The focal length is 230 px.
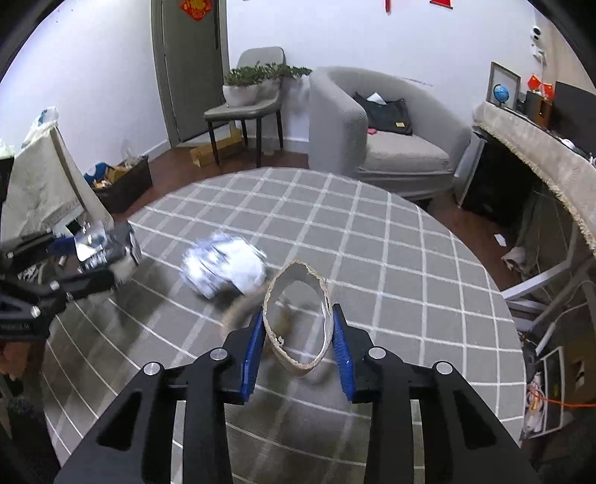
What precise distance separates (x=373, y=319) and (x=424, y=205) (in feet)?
4.00

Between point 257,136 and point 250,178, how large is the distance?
1028 millimetres

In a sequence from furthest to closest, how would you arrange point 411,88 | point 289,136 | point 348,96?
point 289,136 → point 411,88 → point 348,96

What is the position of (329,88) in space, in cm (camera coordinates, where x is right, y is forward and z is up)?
(12.2, 70.9, 62.4)

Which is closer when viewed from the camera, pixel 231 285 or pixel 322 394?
pixel 322 394

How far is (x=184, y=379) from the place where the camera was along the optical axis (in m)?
0.06

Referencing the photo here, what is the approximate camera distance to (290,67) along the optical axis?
3.316 feet

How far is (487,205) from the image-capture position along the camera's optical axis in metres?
1.05

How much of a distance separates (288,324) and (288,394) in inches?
2.02

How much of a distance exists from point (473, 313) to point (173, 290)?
0.870 ft

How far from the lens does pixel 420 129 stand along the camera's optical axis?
94.2 cm

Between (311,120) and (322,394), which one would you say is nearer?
(322,394)

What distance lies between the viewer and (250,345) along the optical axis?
0.08 m

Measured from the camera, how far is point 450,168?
0.86 meters

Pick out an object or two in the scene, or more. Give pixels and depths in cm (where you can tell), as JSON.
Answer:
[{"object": "black wrapper", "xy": [106, 253], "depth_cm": 12.7}, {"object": "squashed cardboard tape ring", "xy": [298, 320]}]

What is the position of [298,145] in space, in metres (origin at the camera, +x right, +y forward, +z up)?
(0.008, 1.557, 0.777)

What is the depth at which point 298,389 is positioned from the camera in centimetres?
12.5

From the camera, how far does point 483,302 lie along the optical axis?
0.520ft
